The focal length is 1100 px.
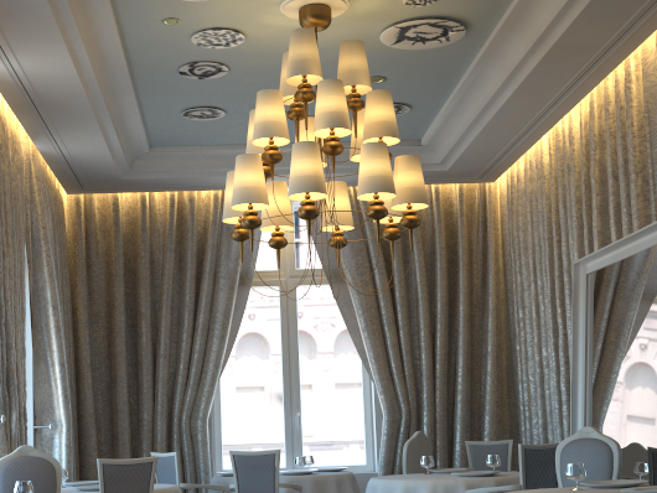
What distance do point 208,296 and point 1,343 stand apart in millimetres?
3931

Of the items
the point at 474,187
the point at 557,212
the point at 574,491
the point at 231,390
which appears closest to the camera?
the point at 574,491

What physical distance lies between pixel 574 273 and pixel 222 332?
432 centimetres

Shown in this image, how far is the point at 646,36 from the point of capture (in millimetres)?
8342

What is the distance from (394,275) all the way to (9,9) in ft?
21.4

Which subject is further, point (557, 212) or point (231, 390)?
point (231, 390)

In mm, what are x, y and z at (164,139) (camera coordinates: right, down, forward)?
(-1708, -1112, 11381)

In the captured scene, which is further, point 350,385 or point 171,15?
point 350,385

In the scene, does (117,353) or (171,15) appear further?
(117,353)

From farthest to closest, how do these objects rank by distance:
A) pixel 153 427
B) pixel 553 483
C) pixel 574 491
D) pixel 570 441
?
pixel 153 427
pixel 553 483
pixel 570 441
pixel 574 491

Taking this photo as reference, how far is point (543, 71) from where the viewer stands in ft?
29.6

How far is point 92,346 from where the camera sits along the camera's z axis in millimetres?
12446

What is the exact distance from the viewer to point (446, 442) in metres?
12.4

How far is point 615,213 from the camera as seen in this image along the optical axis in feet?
30.7

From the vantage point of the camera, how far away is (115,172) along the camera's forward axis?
38.1ft

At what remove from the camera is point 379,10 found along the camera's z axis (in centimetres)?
822

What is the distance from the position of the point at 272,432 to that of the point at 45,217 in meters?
9.23

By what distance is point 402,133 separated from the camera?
11.6m

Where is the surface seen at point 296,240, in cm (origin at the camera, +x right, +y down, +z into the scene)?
(-57, -10, 1966)

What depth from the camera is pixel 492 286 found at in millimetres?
12738

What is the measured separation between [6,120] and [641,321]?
548 centimetres

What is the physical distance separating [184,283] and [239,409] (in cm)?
702

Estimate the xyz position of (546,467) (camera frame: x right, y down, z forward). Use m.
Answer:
(1.68, 1.72, 8.58)
